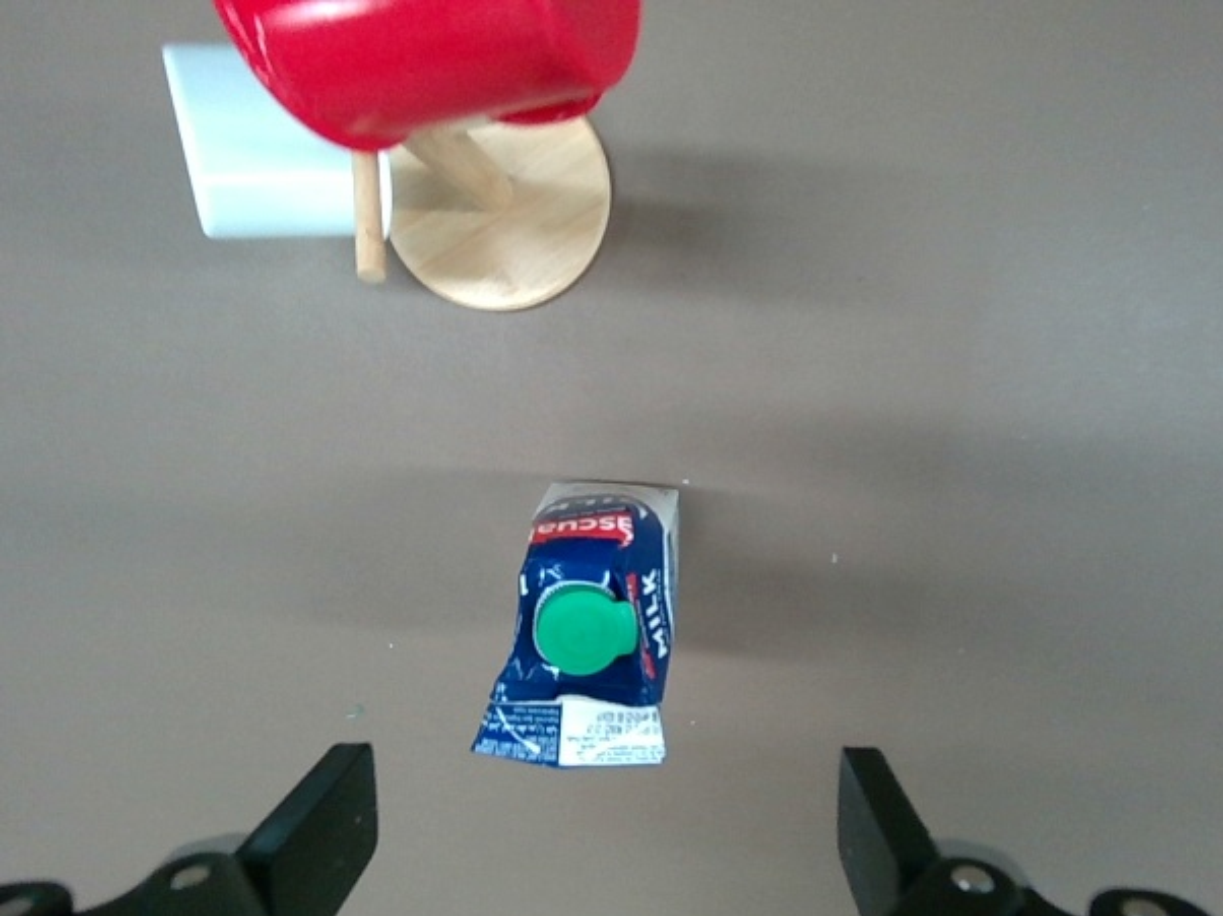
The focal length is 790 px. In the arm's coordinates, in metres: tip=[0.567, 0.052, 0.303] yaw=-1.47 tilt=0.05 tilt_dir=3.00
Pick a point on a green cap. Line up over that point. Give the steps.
Green cap: pixel (584, 628)
Where the gripper would land: (631, 625)
Gap right in the picture ≈ -0.017 m
Gap up in the picture ≈ 0.001 m
Picture right, in the arm's axes = (cos(yaw), sin(yaw)) = (cos(-1.47), sin(-1.47)) = (0.101, -0.995)
Picture up, in the arm's axes = (-sin(yaw), cos(yaw)) = (0.995, 0.101)
Move = gap right · picture right + gap up · picture up = -0.017 · (0.101, -0.995) + 0.001 · (0.995, 0.101) = (-0.001, 0.017) m
New position = tip + move = (0.567, 0.052) + (-0.001, 0.017) = (0.566, 0.069) m
Length of the move = √((-0.001)² + 0.017²) = 0.017 m
Lined up before moving (within 0.02 m)? 0.017 < 0.02, so yes
